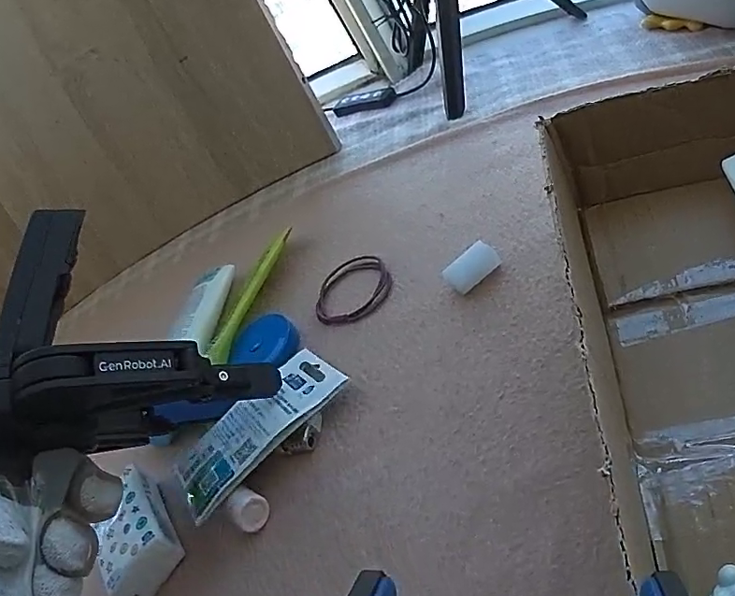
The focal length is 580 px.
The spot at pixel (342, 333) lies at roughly three hundred twenty-nine millimetres from the camera.
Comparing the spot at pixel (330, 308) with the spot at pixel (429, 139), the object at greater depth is the spot at pixel (429, 139).
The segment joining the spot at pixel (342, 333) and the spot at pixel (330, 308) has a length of twenty-five millimetres.
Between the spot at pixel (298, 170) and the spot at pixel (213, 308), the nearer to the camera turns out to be the spot at pixel (213, 308).
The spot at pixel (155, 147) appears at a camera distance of five hundred six millimetres.
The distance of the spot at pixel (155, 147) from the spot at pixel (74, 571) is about four hundred four millimetres.
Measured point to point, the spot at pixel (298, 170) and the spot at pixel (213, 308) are one hundred seventy-three millimetres apart.
